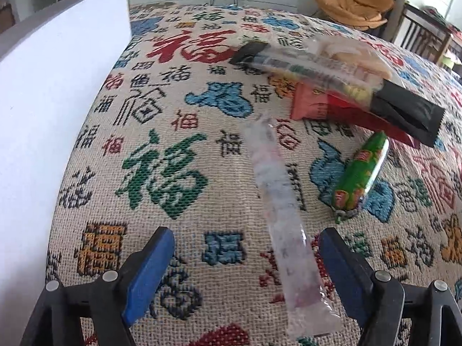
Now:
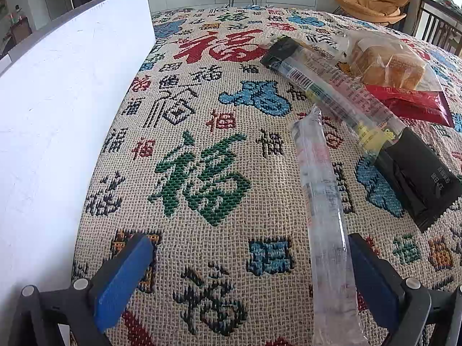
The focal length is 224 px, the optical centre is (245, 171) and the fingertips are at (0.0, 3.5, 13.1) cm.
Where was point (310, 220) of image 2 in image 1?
[269, 216]
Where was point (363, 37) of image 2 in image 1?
[332, 42]
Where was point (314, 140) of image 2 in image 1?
[269, 142]
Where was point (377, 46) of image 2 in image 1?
[343, 52]
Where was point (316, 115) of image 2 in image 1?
[272, 118]
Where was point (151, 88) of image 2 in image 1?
[123, 86]
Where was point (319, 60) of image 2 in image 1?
[286, 64]
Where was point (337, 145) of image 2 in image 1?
[294, 146]
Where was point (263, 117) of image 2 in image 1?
[224, 118]
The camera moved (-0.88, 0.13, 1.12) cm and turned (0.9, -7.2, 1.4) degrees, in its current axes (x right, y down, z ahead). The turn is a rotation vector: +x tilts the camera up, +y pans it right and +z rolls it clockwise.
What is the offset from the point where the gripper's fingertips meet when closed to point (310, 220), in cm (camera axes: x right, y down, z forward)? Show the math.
In image 1: (269, 216)
Lens distortion: too large to triangulate
Depth by eye ≈ 11.5 cm
Right of the camera ≈ 3.5 cm
Down from the camera ≈ 2.6 cm
From the fingertips = (right, down, depth) - fingertips = (3.5, 2.6, 11.5) - (0.0, 3.5, 13.1) = (3.5, -0.9, -1.6) cm
Between the fingers? maybe
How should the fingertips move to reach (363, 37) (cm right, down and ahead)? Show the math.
In image 1: (332, 42)
Lens distortion: too large to triangulate
Depth by eye ≈ 18.5 cm
Right of the camera ≈ 12.8 cm
Down from the camera ≈ -14.6 cm
From the fingertips = (right, down, depth) - fingertips = (12.8, -14.6, 18.5) - (0.0, 3.5, 13.1) = (12.8, -18.1, 5.4) cm
Between the fingers? no
